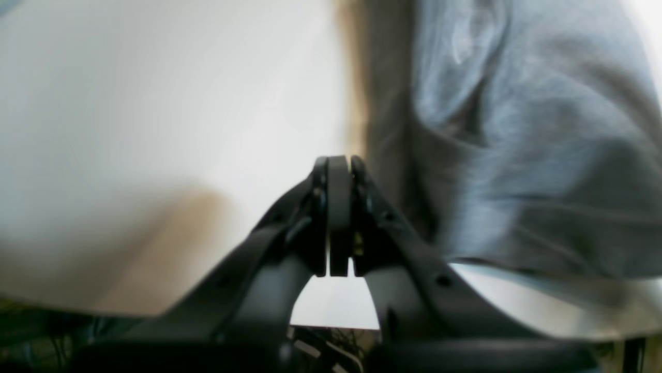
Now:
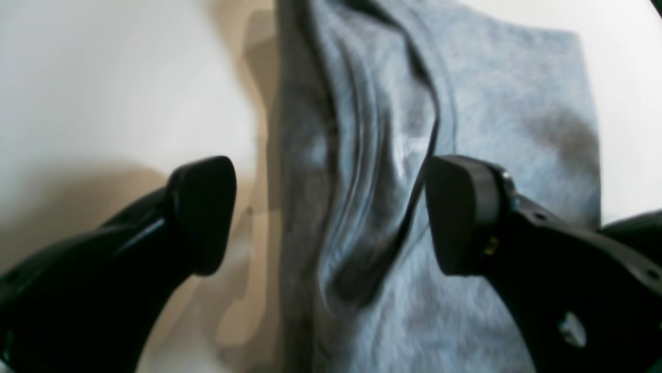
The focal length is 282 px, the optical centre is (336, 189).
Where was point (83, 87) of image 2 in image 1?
[161, 78]
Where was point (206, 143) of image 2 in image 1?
[243, 114]
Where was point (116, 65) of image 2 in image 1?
[183, 62]
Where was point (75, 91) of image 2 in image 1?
[156, 82]
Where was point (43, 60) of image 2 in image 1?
[137, 62]
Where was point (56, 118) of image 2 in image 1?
[144, 100]
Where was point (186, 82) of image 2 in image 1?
[230, 71]
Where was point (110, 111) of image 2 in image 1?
[178, 94]
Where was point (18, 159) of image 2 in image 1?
[119, 127]
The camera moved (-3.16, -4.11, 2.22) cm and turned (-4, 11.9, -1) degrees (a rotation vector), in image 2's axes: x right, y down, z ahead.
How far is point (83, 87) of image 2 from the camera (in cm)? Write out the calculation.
In image 1: (161, 78)
Lens distortion: small
With the camera's turn undone = (161, 78) rotated by (4, -11.9, 1) degrees = (60, 28)
Shift in y = 28 - 87 = -59 px
Pixels from centre = 28 - 189 = -161 px
Depth = (focal length * move down - pixels from centre * move ahead) / shift = (282 * (-4.11) - (-161) * 2.22) / (-59) = (-1159.02 - (-357.42)) / (-59) = -801.6 / (-59) = 13.6 cm
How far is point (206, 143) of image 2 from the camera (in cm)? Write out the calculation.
In image 1: (243, 114)
Lens distortion: small
With the camera's turn undone = (243, 114) rotated by (4, -11.9, 1) degrees = (171, 81)
Shift in y = 81 - 143 = -62 px
Pixels from centre = 81 - 189 = -108 px
Depth = (focal length * move down - pixels from centre * move ahead) / shift = (282 * (-4.11) - (-108) * 2.22) / (-62) = (-1159.02 - (-239.76)) / (-62) = -919.26 / (-62) = 14.8 cm
